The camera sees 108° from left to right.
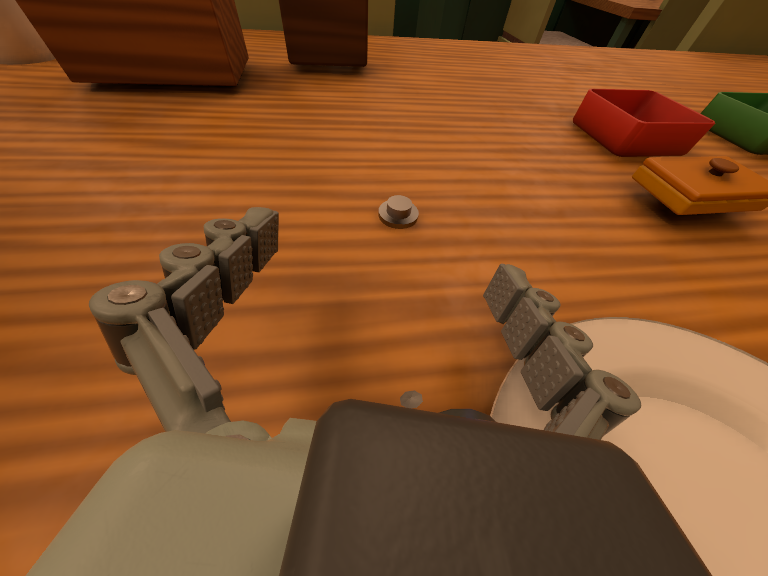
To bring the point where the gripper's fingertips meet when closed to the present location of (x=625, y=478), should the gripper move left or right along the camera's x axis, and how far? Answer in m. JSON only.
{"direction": "right", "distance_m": 0.018}

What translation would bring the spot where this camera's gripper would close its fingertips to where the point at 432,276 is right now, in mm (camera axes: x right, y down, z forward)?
(34, 8, 63)

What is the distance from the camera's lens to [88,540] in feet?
0.093

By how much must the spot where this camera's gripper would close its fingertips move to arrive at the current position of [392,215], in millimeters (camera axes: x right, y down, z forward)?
(5, -46, 93)

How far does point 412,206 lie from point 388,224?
0.032 m

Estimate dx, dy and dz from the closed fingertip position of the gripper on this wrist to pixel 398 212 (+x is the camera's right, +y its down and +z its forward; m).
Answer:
(0.010, -0.047, 0.088)

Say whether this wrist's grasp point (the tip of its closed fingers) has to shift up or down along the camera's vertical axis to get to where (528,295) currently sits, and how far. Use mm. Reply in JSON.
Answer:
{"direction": "down", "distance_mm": 20}

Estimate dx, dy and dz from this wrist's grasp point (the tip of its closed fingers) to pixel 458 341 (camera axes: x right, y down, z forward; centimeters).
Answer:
(4.5, 5.1, 3.1)

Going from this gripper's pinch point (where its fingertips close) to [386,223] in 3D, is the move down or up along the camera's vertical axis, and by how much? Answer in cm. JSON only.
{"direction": "up", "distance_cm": 3.9}

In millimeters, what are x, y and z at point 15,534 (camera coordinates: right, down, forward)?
(-149, 100, 113)

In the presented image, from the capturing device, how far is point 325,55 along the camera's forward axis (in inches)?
17.82

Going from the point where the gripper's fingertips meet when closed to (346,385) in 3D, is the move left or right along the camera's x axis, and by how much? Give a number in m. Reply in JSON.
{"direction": "left", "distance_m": 0.024}

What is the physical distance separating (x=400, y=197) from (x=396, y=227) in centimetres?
2.9

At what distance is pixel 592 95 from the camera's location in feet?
1.230

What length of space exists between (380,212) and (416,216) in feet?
0.105

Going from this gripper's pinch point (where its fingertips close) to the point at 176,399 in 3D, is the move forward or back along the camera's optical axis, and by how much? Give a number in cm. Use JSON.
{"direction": "back", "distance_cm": 8.9}

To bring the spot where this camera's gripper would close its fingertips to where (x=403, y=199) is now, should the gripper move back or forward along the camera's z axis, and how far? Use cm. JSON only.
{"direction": "forward", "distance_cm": 9.7}

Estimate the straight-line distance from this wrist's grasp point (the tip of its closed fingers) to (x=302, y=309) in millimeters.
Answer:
75

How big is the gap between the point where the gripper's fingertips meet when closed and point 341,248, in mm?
84

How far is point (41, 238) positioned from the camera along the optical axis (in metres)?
0.209
